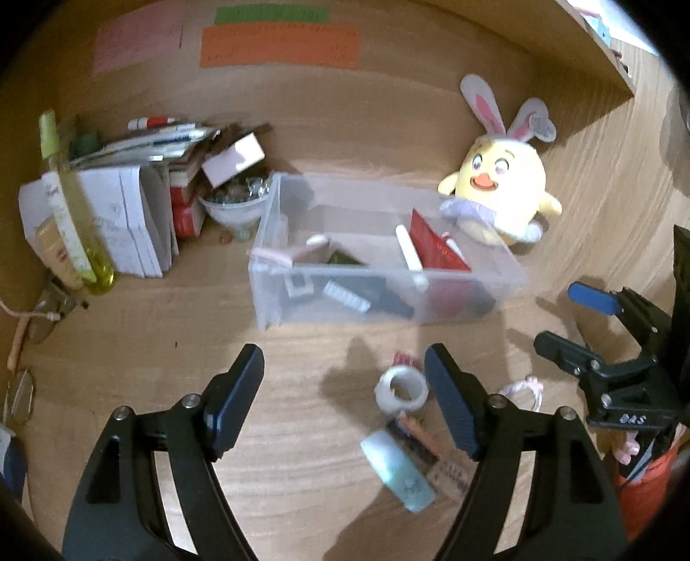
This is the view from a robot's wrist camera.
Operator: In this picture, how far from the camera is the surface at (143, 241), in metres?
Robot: 0.211 metres.
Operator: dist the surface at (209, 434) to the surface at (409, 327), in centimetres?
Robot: 22.1 centimetres.
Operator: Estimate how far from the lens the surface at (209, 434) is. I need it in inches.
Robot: 2.4 inches.
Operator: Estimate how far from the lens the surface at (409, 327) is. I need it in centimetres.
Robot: 25.6 centimetres.
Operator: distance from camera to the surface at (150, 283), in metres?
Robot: 0.242 metres.
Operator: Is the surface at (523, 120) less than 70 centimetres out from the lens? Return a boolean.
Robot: True
